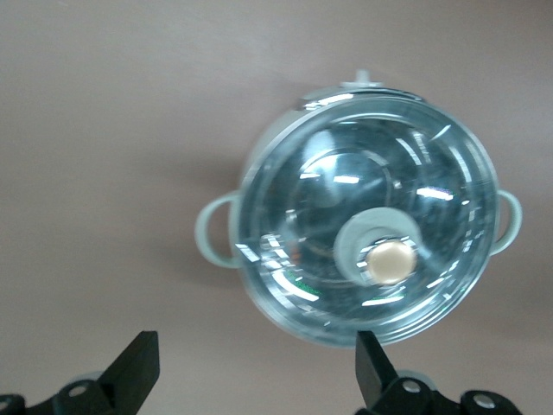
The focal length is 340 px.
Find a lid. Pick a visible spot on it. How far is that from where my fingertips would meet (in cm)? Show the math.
Where the fingertips would meet: at (258, 337), depth ≈ 16.4 cm
Lid: at (365, 224), depth ≈ 26.4 cm
Forward = object depth - fingertip depth = 26.4 - 16.4 = 10.0 cm
Right of the fingertips ≈ 7.9 cm
Down from the fingertips ≈ -5.2 cm
Straight-line distance = √(forward² + right² + down²) = √(10.0² + 7.9² + (-5.2)²) = 13.8 cm
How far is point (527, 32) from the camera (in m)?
0.387
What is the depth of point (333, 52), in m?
0.381
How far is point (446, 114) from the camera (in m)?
0.282
